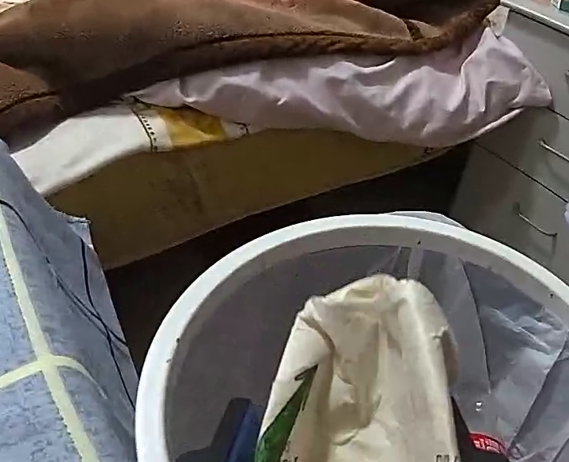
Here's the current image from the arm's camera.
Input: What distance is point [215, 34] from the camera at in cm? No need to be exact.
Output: Roughly 60 cm
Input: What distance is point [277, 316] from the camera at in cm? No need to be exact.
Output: Roughly 26 cm
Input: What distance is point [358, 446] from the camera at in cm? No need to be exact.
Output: Roughly 10 cm
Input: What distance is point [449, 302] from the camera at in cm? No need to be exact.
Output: Roughly 28 cm
